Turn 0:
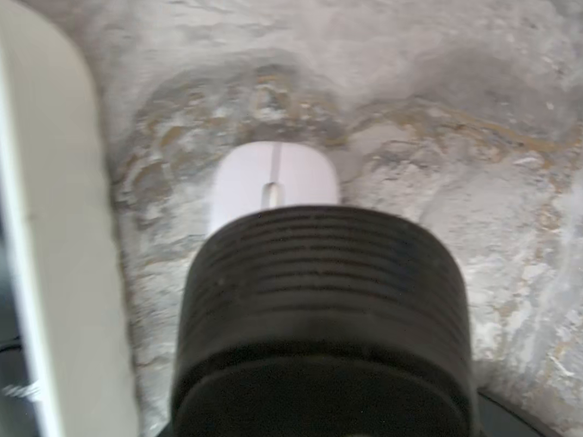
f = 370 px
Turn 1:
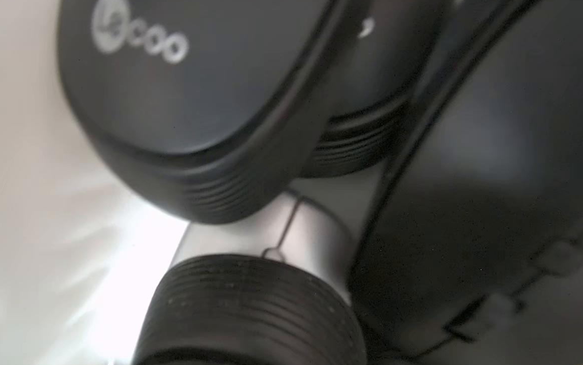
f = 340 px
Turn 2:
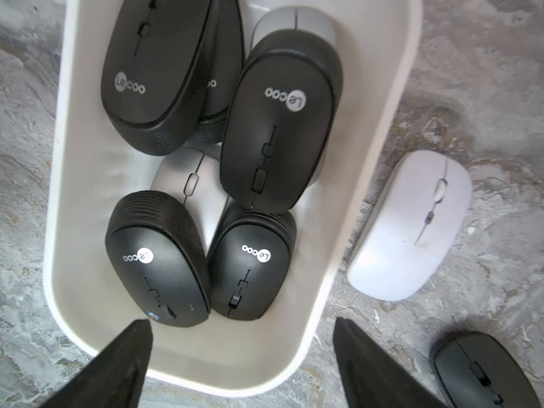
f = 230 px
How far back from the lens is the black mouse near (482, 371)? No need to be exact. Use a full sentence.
From the viewpoint of this photo, the black mouse near (482, 371) is 21 centimetres away.

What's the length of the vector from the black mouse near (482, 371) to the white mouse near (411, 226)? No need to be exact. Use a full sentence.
The segment joining the black mouse near (482, 371) and the white mouse near (411, 226) has a length of 13 centimetres.

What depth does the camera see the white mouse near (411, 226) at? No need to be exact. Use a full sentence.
Relative to the camera, the white mouse near (411, 226) sits at a depth of 17 centimetres.

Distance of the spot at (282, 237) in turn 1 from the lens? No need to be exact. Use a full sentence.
Looking through the camera, the spot at (282, 237) in turn 1 is about 10 centimetres away.

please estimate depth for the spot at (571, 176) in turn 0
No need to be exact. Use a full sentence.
In camera coordinates, the spot at (571, 176) in turn 0 has a depth of 16 centimetres.

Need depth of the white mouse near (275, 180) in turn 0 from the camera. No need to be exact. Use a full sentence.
Relative to the camera, the white mouse near (275, 180) in turn 0 sits at a depth of 16 centimetres.

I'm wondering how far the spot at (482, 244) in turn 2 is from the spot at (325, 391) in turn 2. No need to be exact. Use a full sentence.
The segment joining the spot at (325, 391) in turn 2 and the spot at (482, 244) in turn 2 has a length of 18 centimetres.

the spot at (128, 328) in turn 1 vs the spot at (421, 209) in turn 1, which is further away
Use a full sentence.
Of the spot at (128, 328) in turn 1 and the spot at (421, 209) in turn 1, the more remote from the camera is the spot at (128, 328) in turn 1.

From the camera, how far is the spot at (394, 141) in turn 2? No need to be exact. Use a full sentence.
The spot at (394, 141) in turn 2 sits 19 centimetres from the camera.

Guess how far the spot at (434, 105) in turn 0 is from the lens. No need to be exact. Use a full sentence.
The spot at (434, 105) in turn 0 lies at roughly 16 centimetres from the camera.

